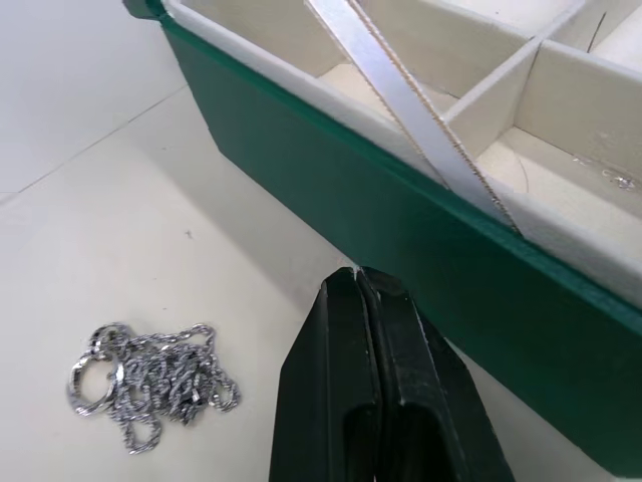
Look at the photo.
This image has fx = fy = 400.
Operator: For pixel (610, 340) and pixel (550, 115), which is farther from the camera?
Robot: Pixel (550, 115).
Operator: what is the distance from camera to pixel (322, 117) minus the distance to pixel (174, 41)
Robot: -3.4 cm.
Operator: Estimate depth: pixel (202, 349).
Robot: 12.7 cm.
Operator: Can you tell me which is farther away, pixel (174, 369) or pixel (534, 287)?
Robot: Pixel (174, 369).
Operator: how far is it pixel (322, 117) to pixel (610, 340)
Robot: 7.2 cm.
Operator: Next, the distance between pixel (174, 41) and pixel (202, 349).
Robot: 10.0 cm.
